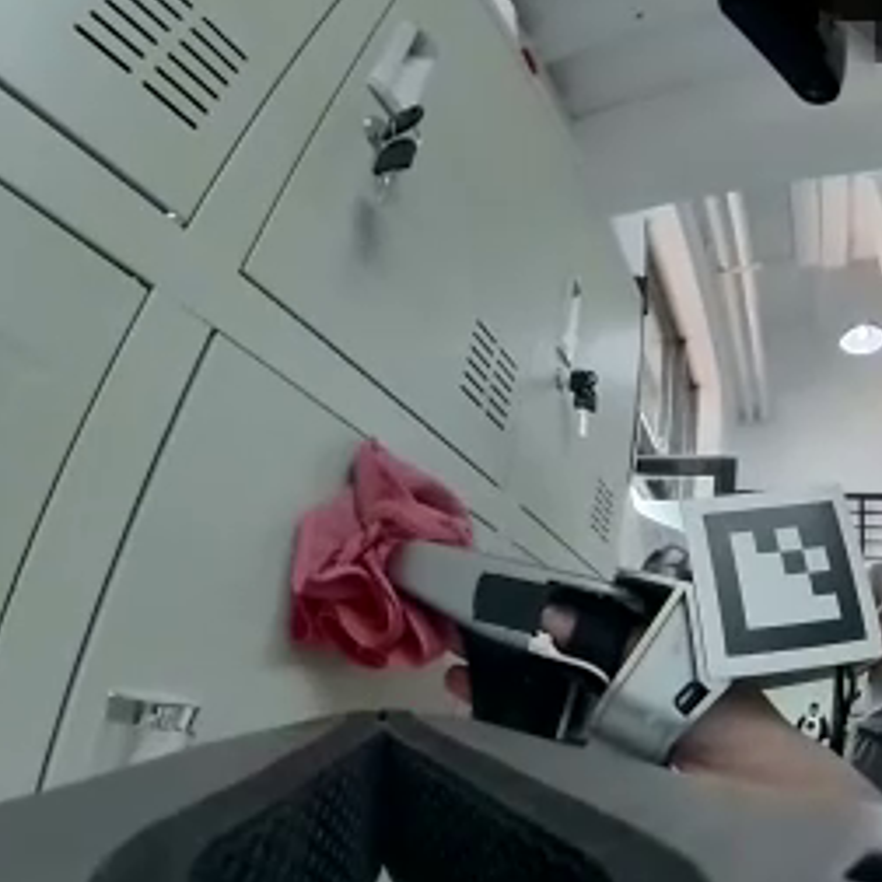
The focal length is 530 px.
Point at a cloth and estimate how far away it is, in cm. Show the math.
Location: (369, 565)
Edge pixels: (365, 668), (393, 456)
Apparent span = √((393 - 365)² + (668 - 456)²) = 214 px
True span ≈ 10.4 cm
Distance from the camera = focal length × true span / apparent span = 530 × 10.4 / 214 = 25.8 cm
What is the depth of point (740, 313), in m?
4.27
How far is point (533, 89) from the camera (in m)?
0.47
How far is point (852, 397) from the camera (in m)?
3.95
